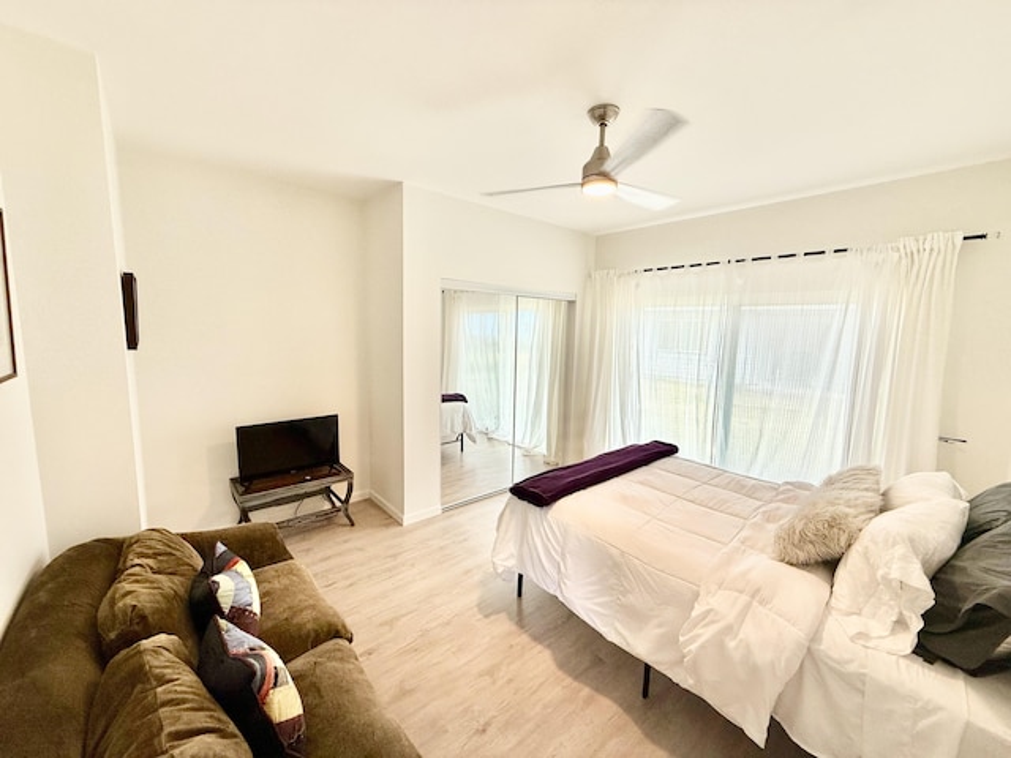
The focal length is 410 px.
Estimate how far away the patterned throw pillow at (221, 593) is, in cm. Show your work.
Edge pixels: (218, 541), (254, 634)
Real size ≈ 33.9 cm
Size in the image = √((254 − 218)² + (634 − 541)²) = 100 px
Distance = focal length × real size ÷ size in the image = 410 × 33.9 ÷ 100 = 139.0 cm
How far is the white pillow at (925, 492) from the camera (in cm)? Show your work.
Edge pixels: (883, 499), (963, 489)
Real size ≈ 35.1 cm
Size in the image = √((963 − 883)² + (499 − 489)²) = 81 px
Distance = focal length × real size ÷ size in the image = 410 × 35.1 ÷ 81 = 177.7 cm
